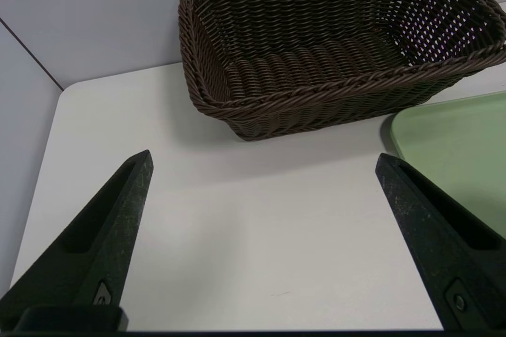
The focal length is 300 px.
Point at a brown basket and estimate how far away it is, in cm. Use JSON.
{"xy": [301, 64], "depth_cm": 39.8}
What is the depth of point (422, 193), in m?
0.098
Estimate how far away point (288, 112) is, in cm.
28.7
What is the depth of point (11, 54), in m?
0.379
